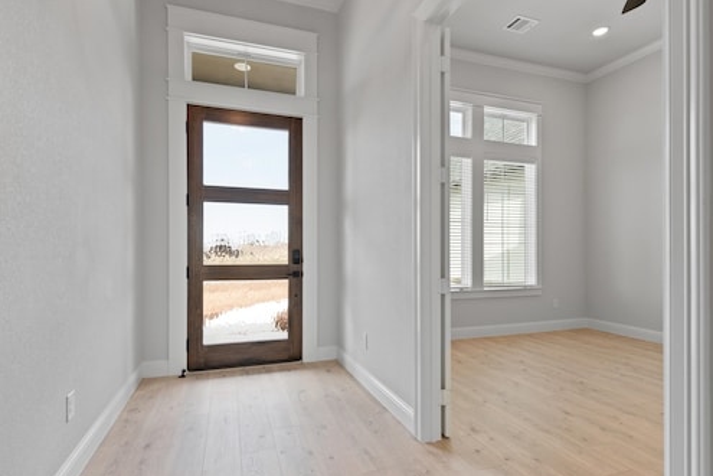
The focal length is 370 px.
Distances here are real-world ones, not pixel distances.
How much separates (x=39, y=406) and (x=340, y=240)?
8.41ft

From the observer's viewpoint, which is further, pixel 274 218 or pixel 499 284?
pixel 499 284

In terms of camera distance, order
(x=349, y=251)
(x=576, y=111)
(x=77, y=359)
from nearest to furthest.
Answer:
(x=77, y=359) < (x=349, y=251) < (x=576, y=111)

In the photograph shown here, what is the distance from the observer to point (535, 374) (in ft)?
10.8

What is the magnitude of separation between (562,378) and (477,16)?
3666 millimetres

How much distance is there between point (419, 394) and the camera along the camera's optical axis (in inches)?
82.4

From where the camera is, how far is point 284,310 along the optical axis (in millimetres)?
3519

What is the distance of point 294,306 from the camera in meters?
3.54

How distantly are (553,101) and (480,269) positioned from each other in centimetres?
253

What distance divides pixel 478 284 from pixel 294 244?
8.30 feet

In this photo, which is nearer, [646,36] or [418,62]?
[418,62]

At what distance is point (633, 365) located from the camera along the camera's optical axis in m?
3.55

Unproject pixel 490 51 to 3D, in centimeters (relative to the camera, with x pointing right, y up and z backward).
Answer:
(166, 232, -473)

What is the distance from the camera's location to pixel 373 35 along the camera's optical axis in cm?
288

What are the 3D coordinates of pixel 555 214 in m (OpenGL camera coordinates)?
(2.68, 0.31, -5.11)

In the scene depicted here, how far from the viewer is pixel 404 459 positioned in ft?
6.22

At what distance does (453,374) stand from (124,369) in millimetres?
2625

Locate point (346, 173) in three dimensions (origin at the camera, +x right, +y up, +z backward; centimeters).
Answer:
(-10, 59, -346)

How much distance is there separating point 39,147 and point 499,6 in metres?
4.11

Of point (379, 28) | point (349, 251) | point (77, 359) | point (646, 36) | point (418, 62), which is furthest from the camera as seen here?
point (646, 36)

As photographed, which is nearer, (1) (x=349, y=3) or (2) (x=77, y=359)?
(2) (x=77, y=359)

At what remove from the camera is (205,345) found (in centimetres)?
326

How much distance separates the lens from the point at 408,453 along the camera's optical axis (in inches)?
76.9
